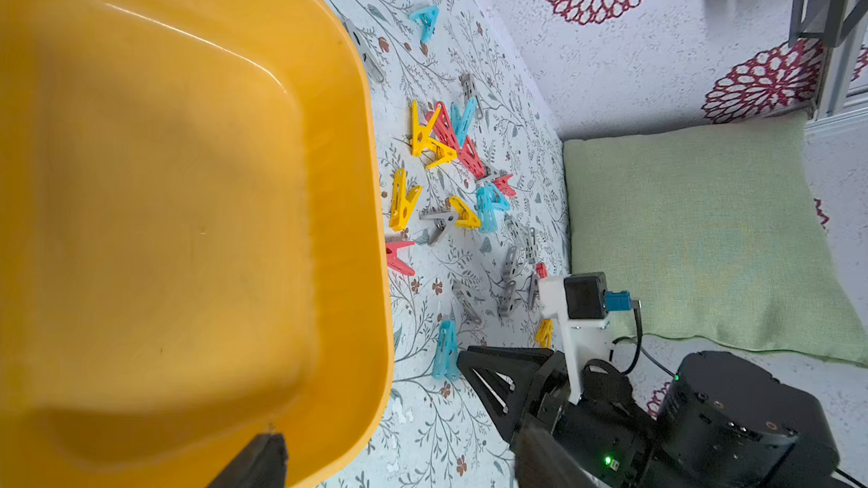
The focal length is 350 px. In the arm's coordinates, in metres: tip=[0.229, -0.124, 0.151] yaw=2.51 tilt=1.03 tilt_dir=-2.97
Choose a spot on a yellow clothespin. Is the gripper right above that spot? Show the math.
Yellow clothespin: pixel (404, 199)
Spot straight below the gripper: (207, 391)
Offset right in the image ≈ 0.155 m
Offset up in the image ≈ 0.140 m
Image right, in the arm's axes = (cos(yaw), sin(yaw)) = (cos(2.51), sin(2.51)) = (-0.807, 0.590)
Image up, in the arm's axes = (-sin(yaw), cos(yaw)) = (-0.590, -0.807)
Move = offset right × image right + offset up × image up = 0.155 × (-0.807, 0.590) + 0.140 × (-0.590, -0.807) = (-0.208, -0.022) m
Goal = tip + move = (0.229, -0.124) + (-0.208, -0.022) = (0.021, -0.146) m
Length of the move = √((-0.208)² + (-0.022)²) = 0.209 m
Lined up (within 0.02 m)? 0.209 ≥ 0.02, so no
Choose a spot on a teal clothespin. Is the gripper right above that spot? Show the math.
Teal clothespin: pixel (425, 15)
Spot straight below the gripper: (207, 391)
Offset right in the image ≈ 0.198 m
Offset up in the image ≈ 0.361 m
Image right, in the arm's axes = (cos(yaw), sin(yaw)) = (cos(2.51), sin(2.51)) = (-0.807, 0.590)
Image up, in the arm's axes = (-sin(yaw), cos(yaw)) = (-0.590, -0.807)
Move = offset right × image right + offset up × image up = 0.198 × (-0.807, 0.590) + 0.361 × (-0.590, -0.807) = (-0.373, -0.175) m
Goal = tip + move = (0.229, -0.124) + (-0.373, -0.175) = (-0.144, -0.299) m
Length of the move = √((-0.373)² + (-0.175)²) = 0.412 m
Lined up (within 0.02 m)? 0.412 ≥ 0.02, so no
